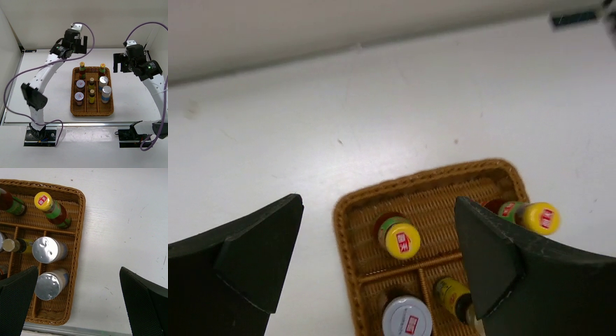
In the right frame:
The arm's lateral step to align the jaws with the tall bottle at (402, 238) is 20 millimetres right.
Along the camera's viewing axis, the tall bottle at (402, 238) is 262 millimetres out.
